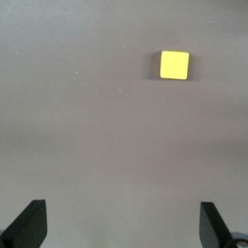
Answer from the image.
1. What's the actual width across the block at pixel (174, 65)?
5 cm
